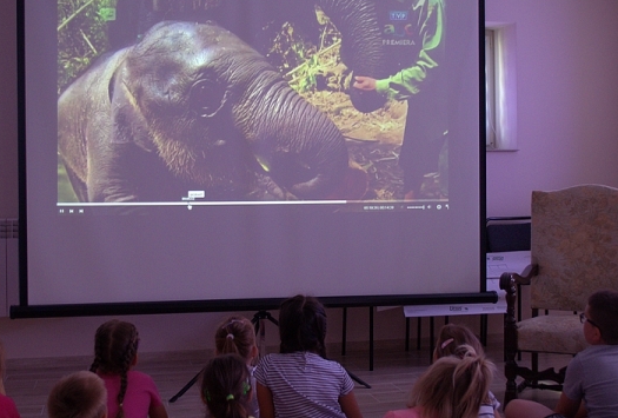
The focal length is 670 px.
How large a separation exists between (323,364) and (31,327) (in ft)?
9.77

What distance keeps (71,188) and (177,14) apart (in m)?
1.16

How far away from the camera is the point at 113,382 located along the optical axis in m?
2.11

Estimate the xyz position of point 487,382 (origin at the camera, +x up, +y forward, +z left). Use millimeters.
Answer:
(-423, 1630, -438)

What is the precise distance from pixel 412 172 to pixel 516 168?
1356mm

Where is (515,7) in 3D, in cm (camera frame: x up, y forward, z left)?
(152, 504, -156)

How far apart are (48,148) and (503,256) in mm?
3029

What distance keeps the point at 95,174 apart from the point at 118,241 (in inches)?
15.7

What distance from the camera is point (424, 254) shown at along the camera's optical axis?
4.11 m

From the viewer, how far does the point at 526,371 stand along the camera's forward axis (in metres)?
3.45

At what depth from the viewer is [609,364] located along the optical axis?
2243 mm

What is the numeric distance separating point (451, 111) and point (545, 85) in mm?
1358

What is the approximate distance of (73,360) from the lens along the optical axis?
4368mm

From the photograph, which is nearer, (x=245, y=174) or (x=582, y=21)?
(x=245, y=174)

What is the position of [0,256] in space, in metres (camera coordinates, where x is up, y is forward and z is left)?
(-0.30, 4.27, 1.98)

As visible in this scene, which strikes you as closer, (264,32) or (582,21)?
(264,32)

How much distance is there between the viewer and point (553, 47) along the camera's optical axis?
5.10 m

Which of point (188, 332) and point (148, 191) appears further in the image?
point (188, 332)

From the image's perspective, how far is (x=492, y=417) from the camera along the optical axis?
1.88 metres

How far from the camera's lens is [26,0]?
3.71 metres

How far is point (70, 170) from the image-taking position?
3.74 meters
